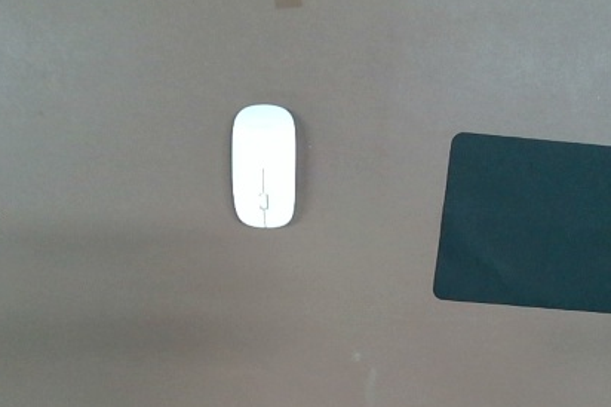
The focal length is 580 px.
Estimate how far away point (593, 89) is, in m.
0.526
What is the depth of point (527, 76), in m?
0.523
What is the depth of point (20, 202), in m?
0.552
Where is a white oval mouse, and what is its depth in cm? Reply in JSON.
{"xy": [263, 127], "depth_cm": 52.3}
